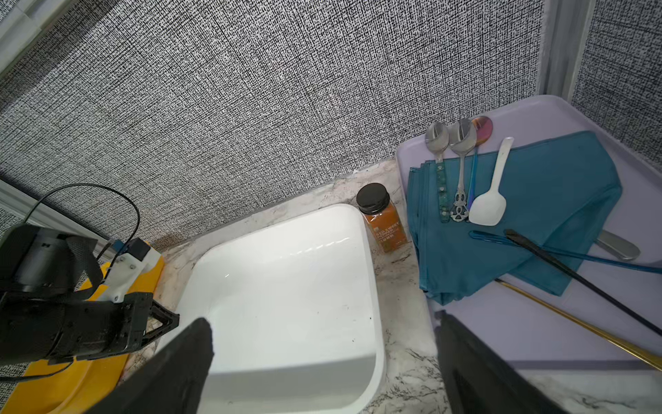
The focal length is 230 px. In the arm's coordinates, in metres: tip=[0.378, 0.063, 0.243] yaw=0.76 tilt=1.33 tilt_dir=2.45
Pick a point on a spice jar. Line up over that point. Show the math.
Spice jar: at (382, 219)
Going straight down, the gripper lands: below the image
Offset right in the image ≈ 0.015 m
Offset up in the image ≈ 0.184 m
Image right, in the arm's axes = (cos(yaw), sin(yaw)) = (cos(0.76), sin(0.76)) = (0.725, 0.689)
Image up, in the arm's axes = (-sin(yaw), cos(yaw)) = (-0.689, 0.725)
Move = offset right × image right + offset up × image up = 0.015 × (0.725, 0.689) + 0.184 × (-0.689, 0.725) = (-0.116, 0.144) m
Target = tip + move = (0.378, 0.063) + (-0.116, 0.144) = (0.262, 0.207) m
Distance to move = √((-0.116)² + 0.144²) = 0.185 m
Lined up already (within 0.02 m)? 0.185 ≥ 0.02, so no
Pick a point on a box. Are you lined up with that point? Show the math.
Box: at (287, 287)
Going straight down, the gripper lands: below the image
Offset right in the image ≈ -0.162 m
Offset up in the image ≈ 0.156 m
Image right, in the arm's axes = (cos(yaw), sin(yaw)) = (cos(0.76), sin(0.76)) = (0.725, 0.689)
Image up, in the arm's axes = (-sin(yaw), cos(yaw)) = (-0.689, 0.725)
Move = offset right × image right + offset up × image up = -0.162 × (0.725, 0.689) + 0.156 × (-0.689, 0.725) = (-0.225, 0.001) m
Target = tip + move = (0.378, 0.063) + (-0.225, 0.001) = (0.153, 0.064) m
Distance to move = √((-0.225)² + 0.001²) = 0.225 m
Lined up (within 0.02 m)? 0.225 ≥ 0.02, so no
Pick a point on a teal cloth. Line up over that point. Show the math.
Teal cloth: at (538, 201)
Going straight down, the gripper lands: below the image
Offset right in the image ≈ 0.207 m
Offset up in the image ≈ 0.191 m
Image right, in the arm's axes = (cos(yaw), sin(yaw)) = (cos(0.76), sin(0.76)) = (0.725, 0.689)
Image up, in the arm's axes = (-sin(yaw), cos(yaw)) = (-0.689, 0.725)
Move = offset right × image right + offset up × image up = 0.207 × (0.725, 0.689) + 0.191 × (-0.689, 0.725) = (0.018, 0.281) m
Target = tip + move = (0.378, 0.063) + (0.018, 0.281) = (0.396, 0.344) m
Distance to move = √(0.018² + 0.281²) = 0.282 m
Lined up already (within 0.02 m)? 0.282 ≥ 0.02, so no
